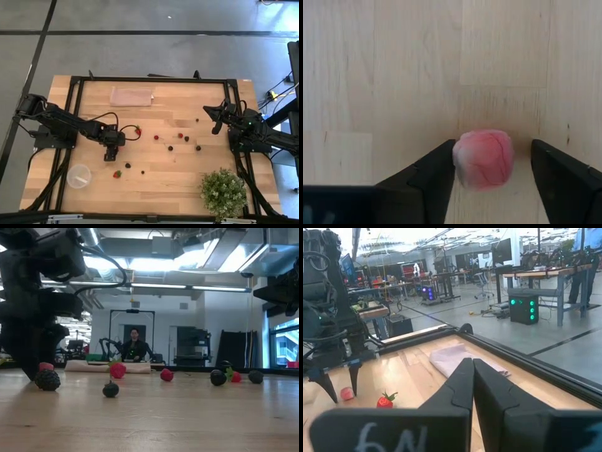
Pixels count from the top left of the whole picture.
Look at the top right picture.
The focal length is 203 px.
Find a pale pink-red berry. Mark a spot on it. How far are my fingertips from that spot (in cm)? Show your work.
Where the fingertips would meet: pixel (491, 150), depth: about 11.0 cm
Pale pink-red berry: pixel (483, 159), depth: about 9.6 cm
Ahead = object depth - fingertip depth = 9.6 - 11.0 = -1.4 cm
Right of the fingertips: about -0.5 cm
Down from the fingertips: about 0.2 cm
Straight-line distance = sqrt(ahead^2 + right^2 + down^2) = sqrt((-1.4)^2 + (-0.5)^2 + 0.2^2) = 1.5 cm
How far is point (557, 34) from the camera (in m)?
0.112
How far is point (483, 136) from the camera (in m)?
0.099
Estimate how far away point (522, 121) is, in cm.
11.4
